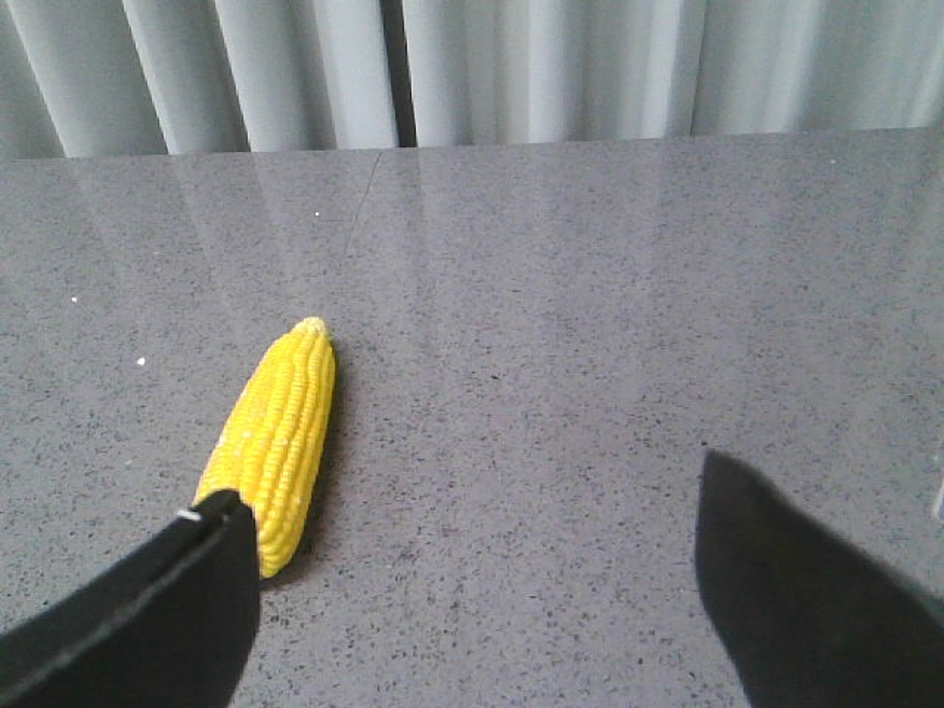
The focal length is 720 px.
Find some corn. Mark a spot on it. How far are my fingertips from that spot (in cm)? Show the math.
Where the fingertips would meet: pixel (486, 536), depth: about 11.7 cm
Corn: pixel (278, 441), depth: about 34.6 cm
Ahead = object depth - fingertip depth = 34.6 - 11.7 = 22.9 cm
Right of the fingertips: about -9.3 cm
Down from the fingertips: about 1.8 cm
Total distance = sqrt(ahead^2 + right^2 + down^2) = sqrt(22.9^2 + (-9.3)^2 + 1.8^2) = 24.8 cm
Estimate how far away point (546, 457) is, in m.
0.389
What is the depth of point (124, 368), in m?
0.468
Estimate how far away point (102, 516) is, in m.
0.371
